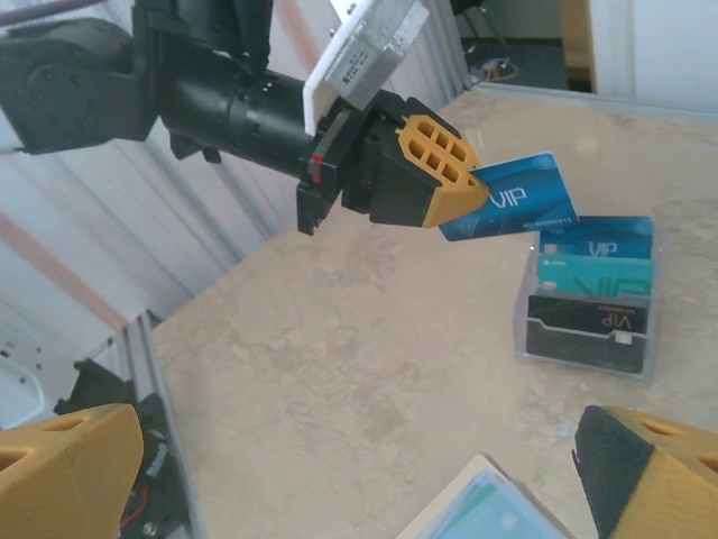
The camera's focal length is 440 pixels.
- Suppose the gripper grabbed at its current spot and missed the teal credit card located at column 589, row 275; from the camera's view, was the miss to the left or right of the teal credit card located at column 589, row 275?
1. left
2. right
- 1. left
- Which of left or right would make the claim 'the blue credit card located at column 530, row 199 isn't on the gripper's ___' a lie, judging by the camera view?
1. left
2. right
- 2. right
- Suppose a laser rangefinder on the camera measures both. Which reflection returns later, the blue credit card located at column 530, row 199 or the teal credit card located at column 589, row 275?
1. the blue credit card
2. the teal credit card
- 2. the teal credit card
